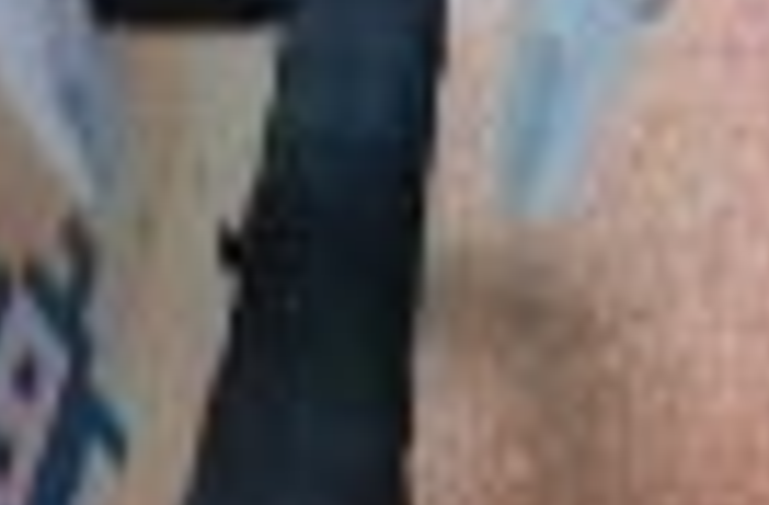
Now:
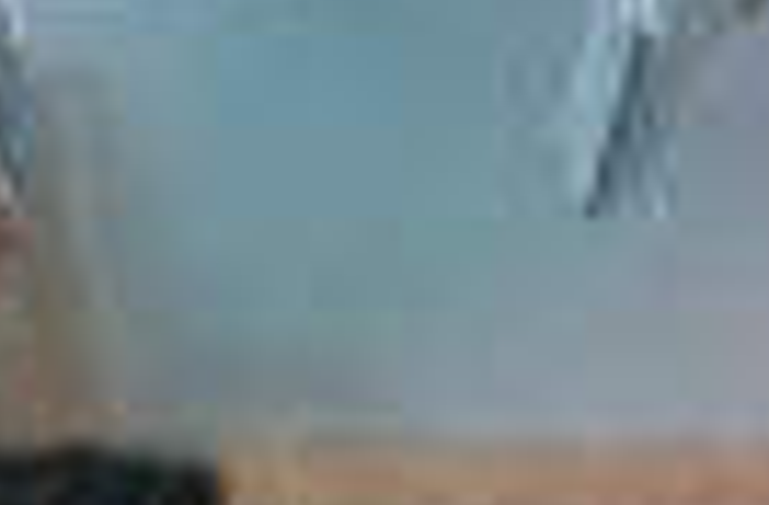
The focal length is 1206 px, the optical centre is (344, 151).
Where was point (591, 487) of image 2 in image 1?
out of view
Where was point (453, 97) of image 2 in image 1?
out of view
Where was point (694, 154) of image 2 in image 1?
out of view
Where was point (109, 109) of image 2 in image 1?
out of view
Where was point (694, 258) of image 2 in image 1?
out of view
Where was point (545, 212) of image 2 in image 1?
out of view
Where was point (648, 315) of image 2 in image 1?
out of view
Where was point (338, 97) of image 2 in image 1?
out of view
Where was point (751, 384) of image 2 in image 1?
out of view
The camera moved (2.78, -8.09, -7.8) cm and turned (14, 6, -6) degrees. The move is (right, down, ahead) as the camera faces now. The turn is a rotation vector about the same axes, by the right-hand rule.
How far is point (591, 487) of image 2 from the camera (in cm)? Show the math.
Match in image 1: out of view, so can't triangulate
Depth ≈ 50.2 cm
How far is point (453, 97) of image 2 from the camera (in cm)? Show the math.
Match in image 1: out of view, so can't triangulate
Depth ≈ 42.5 cm
